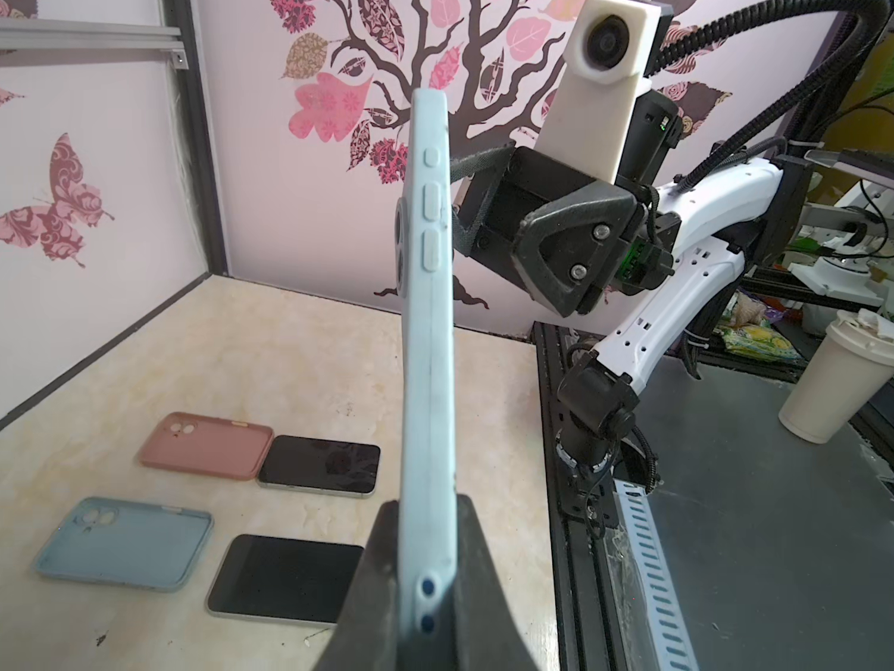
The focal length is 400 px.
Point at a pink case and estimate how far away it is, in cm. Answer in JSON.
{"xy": [224, 449], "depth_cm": 52.1}
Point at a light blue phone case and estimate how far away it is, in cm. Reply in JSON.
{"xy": [116, 540], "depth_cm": 42.1}
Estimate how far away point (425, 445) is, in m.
0.07
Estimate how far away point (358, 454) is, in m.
0.53
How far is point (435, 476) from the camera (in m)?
0.07
